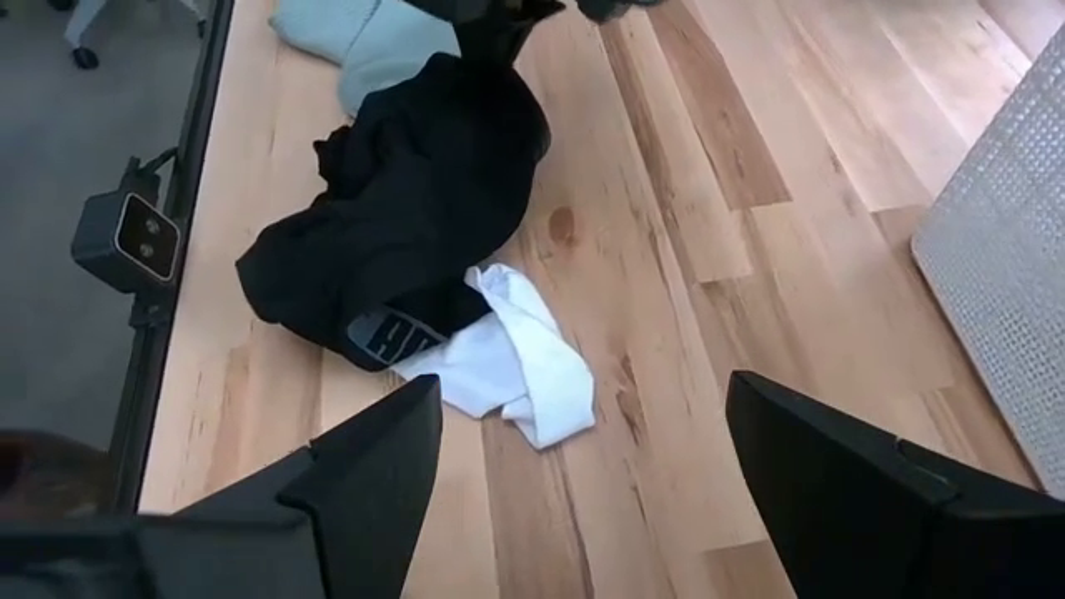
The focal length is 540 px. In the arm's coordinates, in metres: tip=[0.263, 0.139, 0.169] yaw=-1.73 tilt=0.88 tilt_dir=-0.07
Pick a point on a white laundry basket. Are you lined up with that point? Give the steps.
White laundry basket: pixel (989, 240)
Spot straight below the gripper: (604, 520)
Offset right in the image ≈ 0.198 m
Offset up in the image ≈ 0.121 m
Image right, in the arm's axes = (cos(yaw), sin(yaw)) = (cos(-1.73), sin(-1.73)) = (-0.159, -0.987)
Image up, in the arm's axes = (-sin(yaw), cos(yaw)) = (0.987, -0.159)
Move = offset right × image right + offset up × image up = 0.198 × (-0.159, -0.987) + 0.121 × (0.987, -0.159) = (0.088, -0.215) m
Goal = tip + move = (0.263, 0.139) + (0.088, -0.215) = (0.351, -0.076) m
Distance to move = √(0.088² + (-0.215)²) = 0.232 m
Lined up (within 0.02 m)? 0.232 ≥ 0.02, so no
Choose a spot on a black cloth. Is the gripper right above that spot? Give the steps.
Black cloth: pixel (353, 267)
Spot straight below the gripper: (604, 520)
Offset right in the image ≈ -0.124 m
Offset up in the image ≈ 0.115 m
Image right, in the arm's axes = (cos(yaw), sin(yaw)) = (cos(-1.73), sin(-1.73)) = (-0.159, -0.987)
Image up, in the arm's axes = (-sin(yaw), cos(yaw)) = (0.987, -0.159)
Move = offset right × image right + offset up × image up = -0.124 × (-0.159, -0.987) + 0.115 × (0.987, -0.159) = (0.133, 0.104) m
Goal = tip + move = (0.263, 0.139) + (0.133, 0.104) = (0.396, 0.243) m
Distance to move = √(0.133² + 0.104²) = 0.169 m
Lined up (within 0.02 m)? 0.169 ≥ 0.02, so no
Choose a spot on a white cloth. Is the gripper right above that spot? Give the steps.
White cloth: pixel (508, 365)
Spot straight below the gripper: (604, 520)
Offset right in the image ≈ -0.049 m
Offset up in the image ≈ 0.075 m
Image right, in the arm's axes = (cos(yaw), sin(yaw)) = (cos(-1.73), sin(-1.73)) = (-0.159, -0.987)
Image up, in the arm's axes = (-sin(yaw), cos(yaw)) = (0.987, -0.159)
Move = offset right × image right + offset up × image up = -0.049 × (-0.159, -0.987) + 0.075 × (0.987, -0.159) = (0.082, 0.036) m
Goal = tip + move = (0.263, 0.139) + (0.082, 0.036) = (0.345, 0.175) m
Distance to move = √(0.082² + 0.036²) = 0.090 m
Lined up (within 0.02 m)? 0.090 ≥ 0.02, so no
